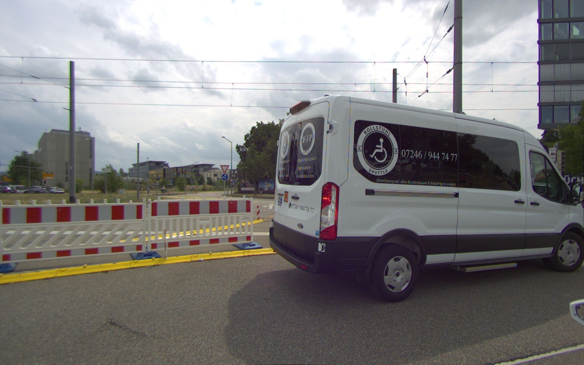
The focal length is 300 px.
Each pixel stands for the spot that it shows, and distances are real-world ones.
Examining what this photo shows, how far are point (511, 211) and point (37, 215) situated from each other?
299 inches

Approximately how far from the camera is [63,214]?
5133 mm

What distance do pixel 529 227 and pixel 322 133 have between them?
3975 millimetres

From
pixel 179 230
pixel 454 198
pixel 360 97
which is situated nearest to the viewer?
pixel 360 97

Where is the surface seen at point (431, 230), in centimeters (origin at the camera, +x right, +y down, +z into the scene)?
(178, 57, 389)

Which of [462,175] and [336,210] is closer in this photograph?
[336,210]

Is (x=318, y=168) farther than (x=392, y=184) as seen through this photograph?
No

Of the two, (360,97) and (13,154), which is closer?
(360,97)

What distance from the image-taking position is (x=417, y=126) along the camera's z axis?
3866 millimetres

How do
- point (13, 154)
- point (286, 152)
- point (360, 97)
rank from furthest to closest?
point (13, 154) → point (286, 152) → point (360, 97)

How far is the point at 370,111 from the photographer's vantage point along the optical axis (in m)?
3.57

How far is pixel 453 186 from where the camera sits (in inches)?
159

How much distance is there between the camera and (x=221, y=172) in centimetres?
2759

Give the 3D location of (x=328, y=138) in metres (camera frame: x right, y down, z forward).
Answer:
(0.38, -0.49, 3.31)

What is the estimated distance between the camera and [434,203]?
155 inches

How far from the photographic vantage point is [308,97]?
11.4 feet

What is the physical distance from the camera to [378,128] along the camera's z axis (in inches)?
141

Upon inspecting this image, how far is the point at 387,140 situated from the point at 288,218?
1519 mm

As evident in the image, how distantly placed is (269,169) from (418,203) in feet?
6.96

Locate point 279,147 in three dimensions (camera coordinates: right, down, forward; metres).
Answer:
(-0.19, -0.49, 4.07)

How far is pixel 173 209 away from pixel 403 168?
14.7ft

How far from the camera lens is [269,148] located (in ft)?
14.1

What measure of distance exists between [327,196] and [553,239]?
14.8 feet
